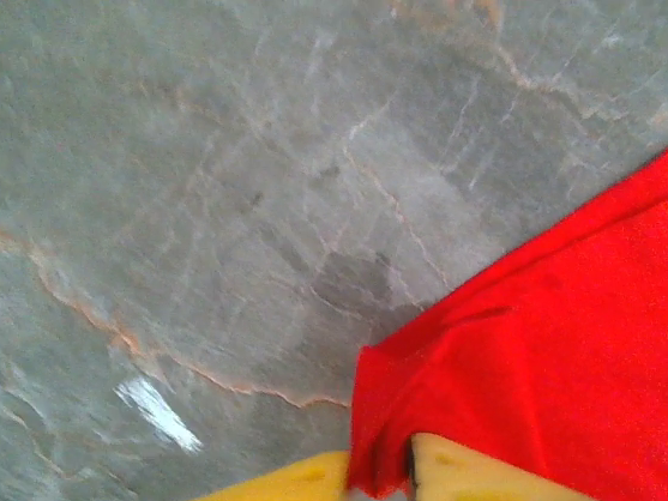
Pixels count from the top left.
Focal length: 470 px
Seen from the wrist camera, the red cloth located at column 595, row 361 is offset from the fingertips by 2.6 inches to the right.
